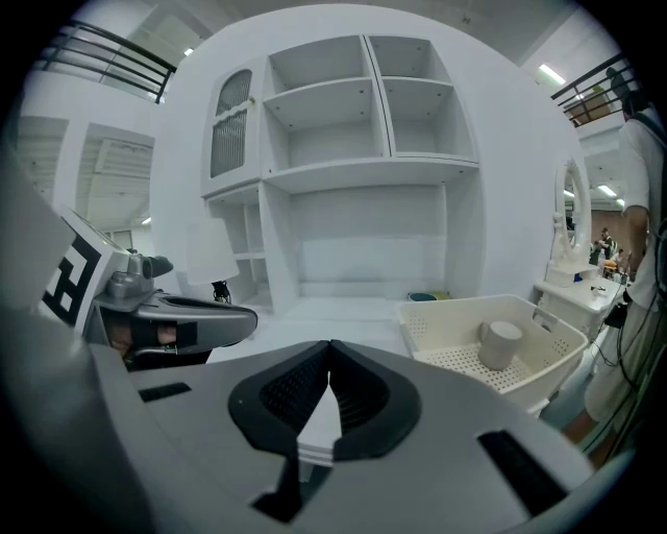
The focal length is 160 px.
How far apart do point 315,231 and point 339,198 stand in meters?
0.181

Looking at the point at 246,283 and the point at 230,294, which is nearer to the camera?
the point at 230,294

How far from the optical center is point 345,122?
0.570 m

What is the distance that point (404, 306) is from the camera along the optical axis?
0.333 m

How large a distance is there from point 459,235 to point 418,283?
26.7 centimetres

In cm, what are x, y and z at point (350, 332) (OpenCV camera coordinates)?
(5.2, 21.4, 47.1)

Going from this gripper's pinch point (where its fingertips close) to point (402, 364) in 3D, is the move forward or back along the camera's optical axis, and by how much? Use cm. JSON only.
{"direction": "back", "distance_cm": 4.0}

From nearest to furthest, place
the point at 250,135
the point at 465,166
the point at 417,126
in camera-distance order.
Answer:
1. the point at 465,166
2. the point at 250,135
3. the point at 417,126

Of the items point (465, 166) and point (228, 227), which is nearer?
point (465, 166)

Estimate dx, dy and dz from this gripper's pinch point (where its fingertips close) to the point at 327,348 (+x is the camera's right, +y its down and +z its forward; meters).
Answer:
(0.003, 0.004, -0.008)

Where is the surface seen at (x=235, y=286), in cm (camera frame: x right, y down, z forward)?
(-46.2, 10.3, 66.1)

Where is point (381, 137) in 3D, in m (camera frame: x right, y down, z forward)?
(0.140, -0.374, 0.380)

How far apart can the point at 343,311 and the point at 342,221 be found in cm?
38.2

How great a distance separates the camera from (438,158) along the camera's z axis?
35.2 cm

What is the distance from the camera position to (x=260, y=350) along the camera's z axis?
0.393 m

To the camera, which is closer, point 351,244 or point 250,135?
point 250,135

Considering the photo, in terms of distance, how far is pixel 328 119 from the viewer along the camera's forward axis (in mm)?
546

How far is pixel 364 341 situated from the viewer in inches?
16.62

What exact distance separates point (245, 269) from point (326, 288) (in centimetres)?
42.4

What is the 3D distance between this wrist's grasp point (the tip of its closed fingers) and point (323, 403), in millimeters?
255

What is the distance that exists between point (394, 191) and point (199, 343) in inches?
29.08

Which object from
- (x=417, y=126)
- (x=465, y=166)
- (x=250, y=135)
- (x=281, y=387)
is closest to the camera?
(x=281, y=387)

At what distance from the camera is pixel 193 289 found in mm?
858

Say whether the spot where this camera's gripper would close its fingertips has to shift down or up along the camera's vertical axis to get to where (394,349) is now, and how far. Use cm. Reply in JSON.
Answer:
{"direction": "down", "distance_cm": 17.4}

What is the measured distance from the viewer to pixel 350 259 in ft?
2.329

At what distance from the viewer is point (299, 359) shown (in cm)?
7.5

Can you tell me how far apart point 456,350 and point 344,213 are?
0.635 meters
